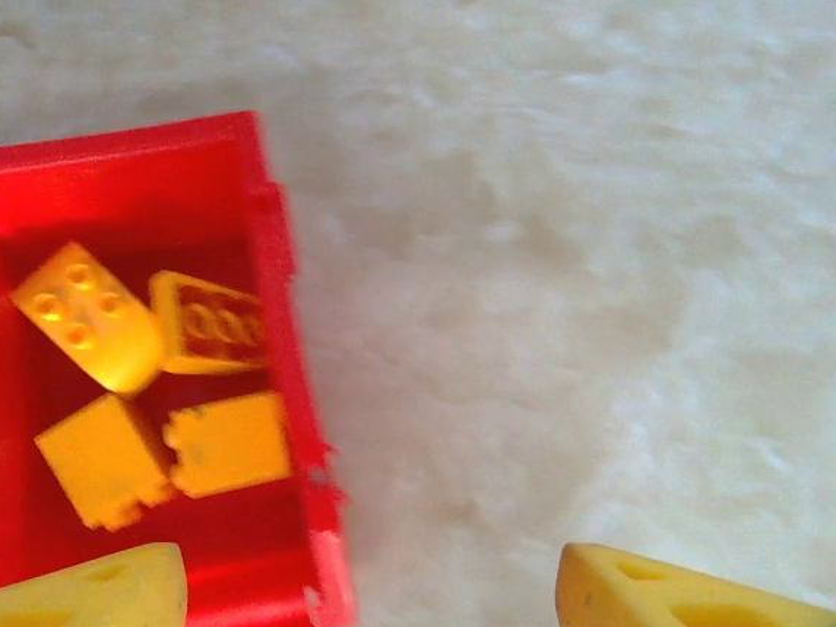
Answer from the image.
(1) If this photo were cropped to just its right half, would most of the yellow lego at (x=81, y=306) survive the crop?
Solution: No.
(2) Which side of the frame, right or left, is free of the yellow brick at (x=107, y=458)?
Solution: Right.
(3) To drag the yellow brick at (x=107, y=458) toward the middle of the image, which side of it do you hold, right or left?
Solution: Right.
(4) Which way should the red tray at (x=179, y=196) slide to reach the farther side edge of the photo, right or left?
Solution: Right.
